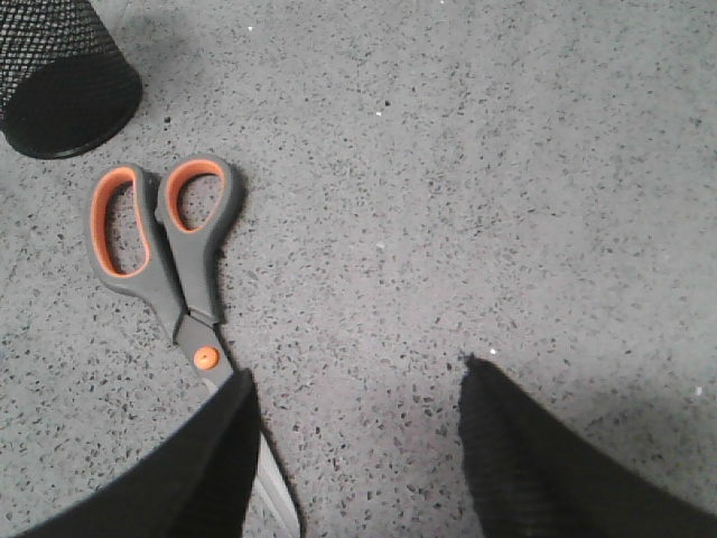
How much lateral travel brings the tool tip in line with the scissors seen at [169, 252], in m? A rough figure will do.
Maybe 0.09 metres to the left.
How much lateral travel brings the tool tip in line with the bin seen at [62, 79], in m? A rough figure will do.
Maybe 0.15 metres to the left.
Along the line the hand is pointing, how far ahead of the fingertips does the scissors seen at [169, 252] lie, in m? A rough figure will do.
I'd say 0.15 metres.
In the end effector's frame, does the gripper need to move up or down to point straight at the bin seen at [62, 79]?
It's up.
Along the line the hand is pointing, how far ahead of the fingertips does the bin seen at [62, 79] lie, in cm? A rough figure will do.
21 centimetres.
